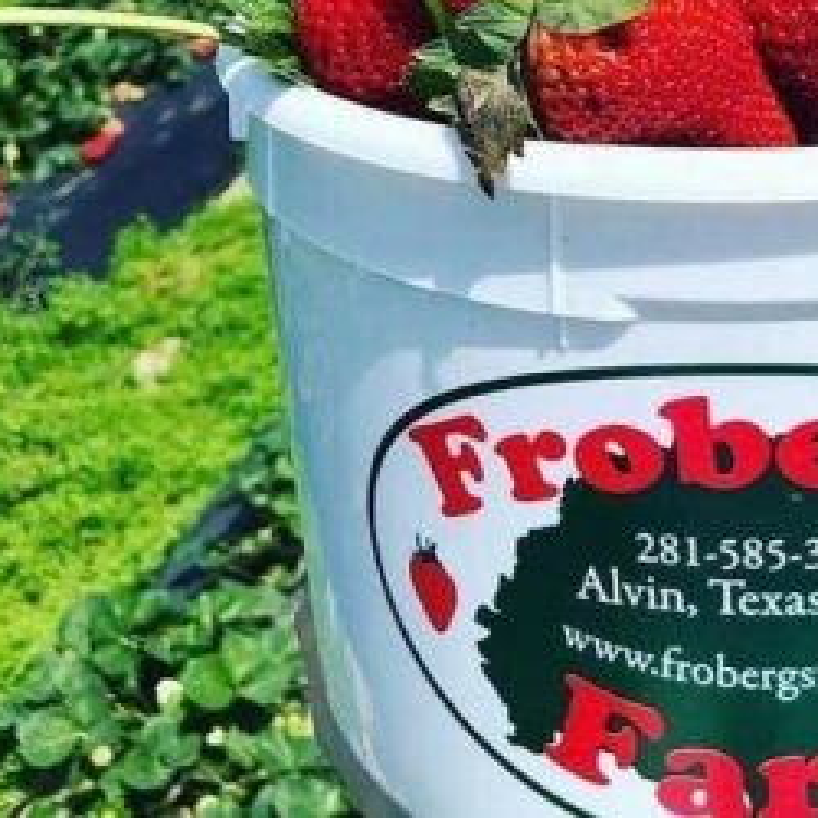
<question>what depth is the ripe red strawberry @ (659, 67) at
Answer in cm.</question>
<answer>Depth: 57.8 centimetres.</answer>
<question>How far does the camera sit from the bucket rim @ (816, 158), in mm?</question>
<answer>The camera is 554 millimetres from the bucket rim @ (816, 158).</answer>
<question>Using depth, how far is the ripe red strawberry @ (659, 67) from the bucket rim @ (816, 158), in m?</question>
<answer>Close to 0.041 metres.</answer>
